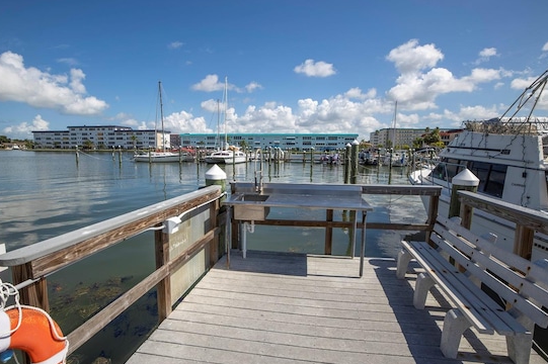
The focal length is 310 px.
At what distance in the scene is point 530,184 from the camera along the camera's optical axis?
7.57m

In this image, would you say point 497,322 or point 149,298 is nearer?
point 497,322

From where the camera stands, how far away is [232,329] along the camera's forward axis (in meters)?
2.84

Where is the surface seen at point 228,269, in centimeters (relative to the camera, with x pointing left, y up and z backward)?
(63, -120, -419)

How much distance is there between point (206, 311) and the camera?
10.2 feet

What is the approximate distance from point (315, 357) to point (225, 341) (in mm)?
775

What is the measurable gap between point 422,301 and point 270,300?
1.59 metres

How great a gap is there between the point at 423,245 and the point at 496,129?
24.8ft

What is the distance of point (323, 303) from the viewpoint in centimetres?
337

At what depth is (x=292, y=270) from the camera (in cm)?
427

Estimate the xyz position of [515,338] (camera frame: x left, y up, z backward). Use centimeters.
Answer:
(-181, -118, -239)

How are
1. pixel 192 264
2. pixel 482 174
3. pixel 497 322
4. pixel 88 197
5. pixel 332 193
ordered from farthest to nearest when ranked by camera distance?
1. pixel 88 197
2. pixel 482 174
3. pixel 332 193
4. pixel 192 264
5. pixel 497 322

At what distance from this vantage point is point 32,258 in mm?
1527

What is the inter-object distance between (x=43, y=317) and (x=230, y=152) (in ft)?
166

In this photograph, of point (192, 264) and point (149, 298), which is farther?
point (149, 298)

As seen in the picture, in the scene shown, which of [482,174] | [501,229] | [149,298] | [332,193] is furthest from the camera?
[482,174]

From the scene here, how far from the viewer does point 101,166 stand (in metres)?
41.6

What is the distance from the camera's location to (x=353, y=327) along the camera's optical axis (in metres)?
2.94

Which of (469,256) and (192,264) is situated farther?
(192,264)

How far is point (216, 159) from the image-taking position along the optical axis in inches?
1890

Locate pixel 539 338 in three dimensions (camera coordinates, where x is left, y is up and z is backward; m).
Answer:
(-4.01, -2.38, -4.83)

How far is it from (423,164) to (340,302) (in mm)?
17290

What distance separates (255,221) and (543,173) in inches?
278
